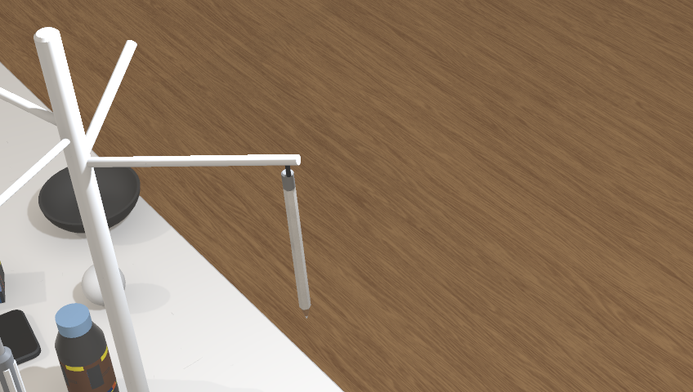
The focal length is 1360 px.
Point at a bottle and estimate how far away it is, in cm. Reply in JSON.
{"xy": [83, 351], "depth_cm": 118.7}
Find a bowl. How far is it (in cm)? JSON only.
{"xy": [113, 193], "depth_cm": 147.0}
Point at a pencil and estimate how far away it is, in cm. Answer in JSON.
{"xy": [296, 241], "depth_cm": 88.7}
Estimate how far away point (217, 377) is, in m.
1.26
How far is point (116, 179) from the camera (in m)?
1.47
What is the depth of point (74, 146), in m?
0.89
